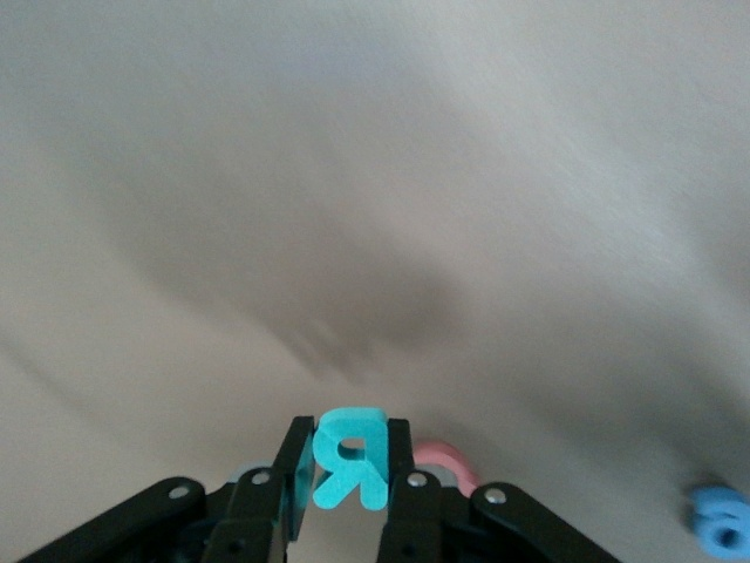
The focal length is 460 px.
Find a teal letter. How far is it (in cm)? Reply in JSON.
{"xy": [349, 468], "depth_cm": 14.4}
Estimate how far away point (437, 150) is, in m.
0.184
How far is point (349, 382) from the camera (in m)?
0.226
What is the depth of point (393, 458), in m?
0.133
